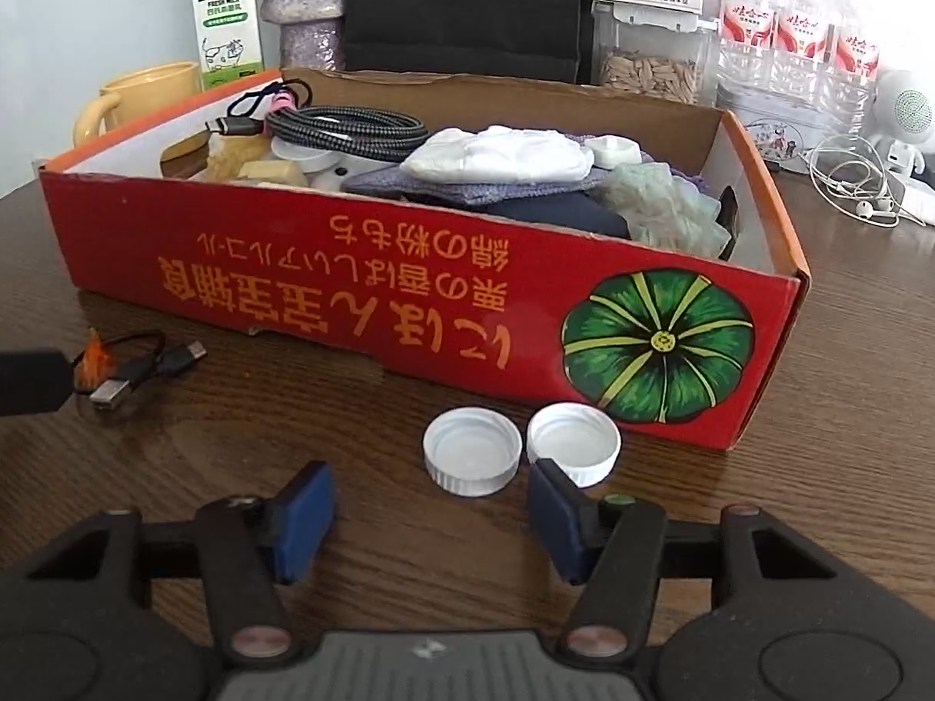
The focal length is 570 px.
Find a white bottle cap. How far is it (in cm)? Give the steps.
Location: (470, 448)
Endpoints: (424, 452), (520, 452)
Span in the image = 520 − 424 = 96 px
Physical span ≈ 2.9 cm
Distance from the camera = focal length × physical span ÷ span in the image = 570 × 2.9 ÷ 96 = 17.2 cm
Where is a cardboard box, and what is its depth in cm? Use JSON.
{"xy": [488, 306], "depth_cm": 17.8}
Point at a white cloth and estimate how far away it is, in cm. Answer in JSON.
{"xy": [500, 153], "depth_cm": 20.0}
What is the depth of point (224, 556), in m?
0.07
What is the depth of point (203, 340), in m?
0.23
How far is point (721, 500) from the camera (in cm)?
16.3
